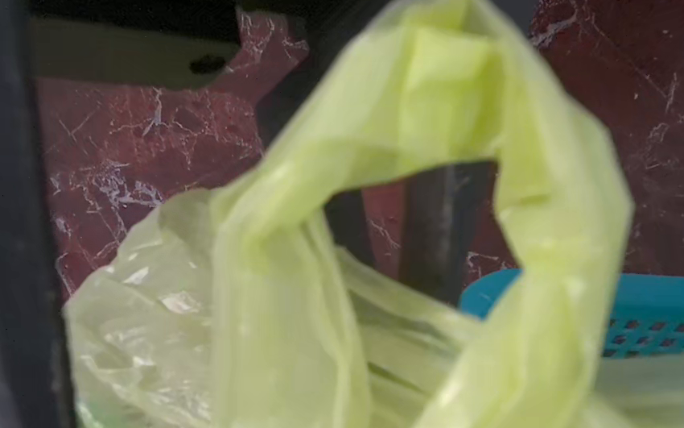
What's the distance to the spot at pixel (220, 6) from the camera position? (in inches) Roughly is fine. Use a full sentence.
The camera sees the spot at pixel (220, 6) at a depth of 4 inches.
Is the distance from the camera to the spot at pixel (640, 108) greater than the distance to the spot at pixel (27, 214)? Return a boolean.
true
What is the depth value of the spot at pixel (603, 51)? (in inches) Roughly is fine. Use a full sentence.
The spot at pixel (603, 51) is at a depth of 18 inches.
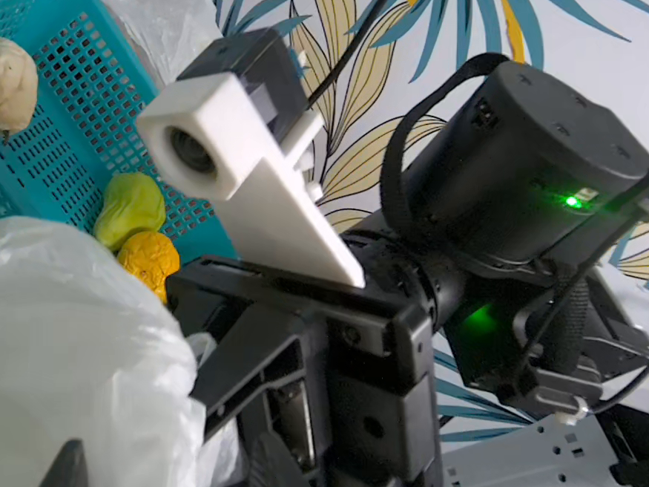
What's the distance to the spot at pixel (596, 120) from the camera position? (in inches) Roughly is fine. Use a full sentence.
The camera sees the spot at pixel (596, 120) at a depth of 9 inches.
Is the distance from the camera to the spot at pixel (125, 194) greater than the distance to the spot at pixel (448, 131)? Return a boolean.
true
What is the depth value of the spot at pixel (340, 461)? (in inches) Roughly is fine. Use a full sentence.
The spot at pixel (340, 461) is at a depth of 7 inches.
